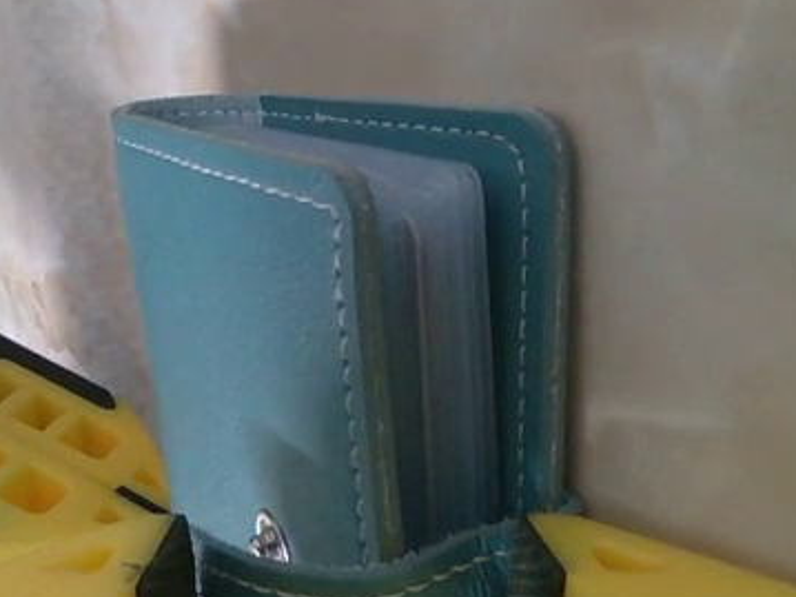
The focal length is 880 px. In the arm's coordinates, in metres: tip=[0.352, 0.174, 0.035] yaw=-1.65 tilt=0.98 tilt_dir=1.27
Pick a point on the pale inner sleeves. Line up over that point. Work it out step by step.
Pale inner sleeves: at (429, 331)
Spot straight below the gripper: (354, 559)
Gap right in the picture ≈ 0.004 m
Gap up in the picture ≈ 0.025 m
Picture right, in the arm's axes = (cos(yaw), sin(yaw)) = (cos(-1.65), sin(-1.65)) = (-0.079, -0.997)
Picture up, in the arm's axes = (-sin(yaw), cos(yaw)) = (0.997, -0.079)
Move = gap right × picture right + gap up × picture up = 0.004 × (-0.079, -0.997) + 0.025 × (0.997, -0.079) = (0.025, -0.006) m
New position = tip + move = (0.352, 0.174) + (0.025, -0.006) = (0.377, 0.168) m
Distance to move = √(0.025² + (-0.006)²) = 0.026 m
Lined up already (within 0.02 m)? 0.026 ≥ 0.02, so no
